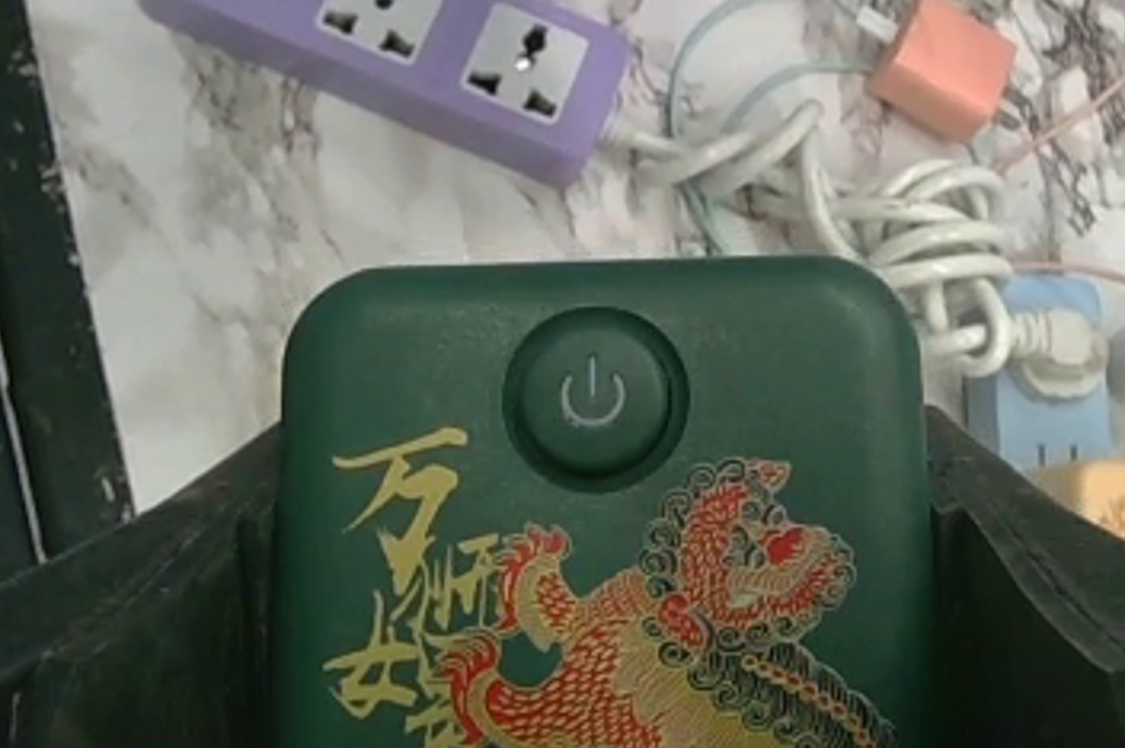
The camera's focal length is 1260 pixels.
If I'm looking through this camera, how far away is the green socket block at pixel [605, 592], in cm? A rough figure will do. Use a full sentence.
The z-distance from the camera to the green socket block at pixel [605, 592] is 10 cm.

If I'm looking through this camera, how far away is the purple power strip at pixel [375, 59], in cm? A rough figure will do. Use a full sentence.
The z-distance from the camera to the purple power strip at pixel [375, 59] is 40 cm.

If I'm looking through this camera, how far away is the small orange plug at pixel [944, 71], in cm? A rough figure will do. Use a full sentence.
The z-distance from the camera to the small orange plug at pixel [944, 71] is 45 cm.

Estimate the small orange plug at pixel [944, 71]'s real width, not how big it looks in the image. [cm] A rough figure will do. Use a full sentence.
The width of the small orange plug at pixel [944, 71] is 4 cm.

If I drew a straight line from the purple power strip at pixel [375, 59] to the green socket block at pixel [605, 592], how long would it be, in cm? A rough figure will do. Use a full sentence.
The Euclidean distance from the purple power strip at pixel [375, 59] to the green socket block at pixel [605, 592] measures 32 cm.

